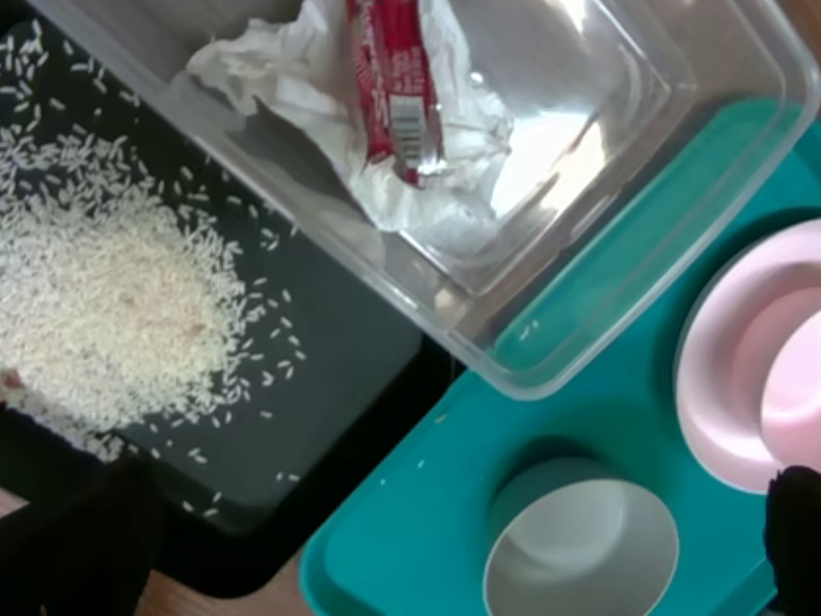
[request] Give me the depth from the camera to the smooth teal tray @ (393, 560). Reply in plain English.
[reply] The depth is 15.5 inches.
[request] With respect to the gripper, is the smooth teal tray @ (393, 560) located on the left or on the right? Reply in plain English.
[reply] Confirmed: left.
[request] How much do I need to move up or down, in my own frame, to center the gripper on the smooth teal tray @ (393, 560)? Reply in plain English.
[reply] Jog 10.5 inches down.
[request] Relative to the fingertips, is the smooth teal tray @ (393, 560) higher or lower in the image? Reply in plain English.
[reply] The smooth teal tray @ (393, 560) is lower in the image.
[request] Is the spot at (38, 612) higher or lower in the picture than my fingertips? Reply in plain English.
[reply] The spot at (38, 612) is lower in the picture.
